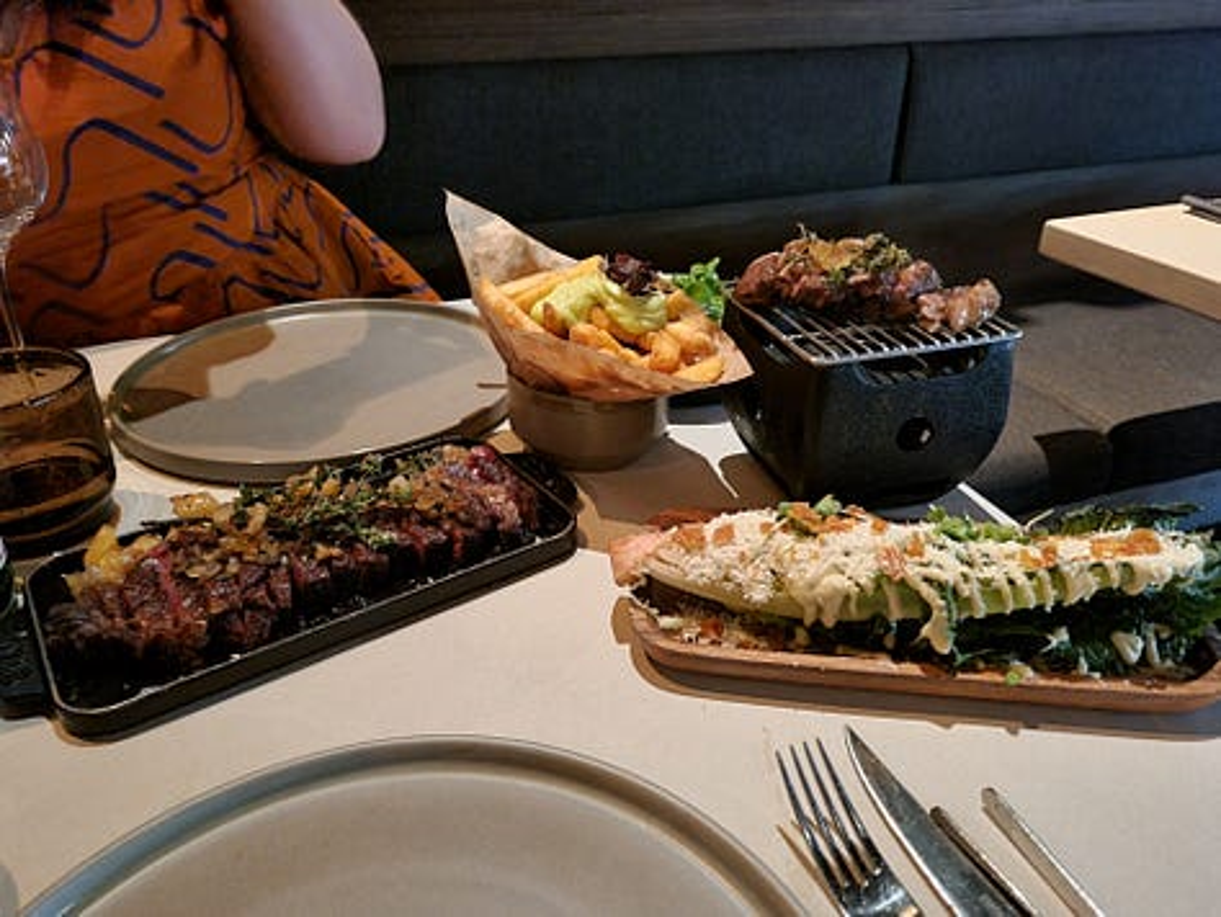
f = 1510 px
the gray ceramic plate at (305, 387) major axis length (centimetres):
26.2
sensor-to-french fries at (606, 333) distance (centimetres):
89.3
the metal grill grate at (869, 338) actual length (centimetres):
16.6
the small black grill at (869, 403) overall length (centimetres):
16.3
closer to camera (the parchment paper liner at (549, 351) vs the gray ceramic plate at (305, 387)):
parchment paper liner
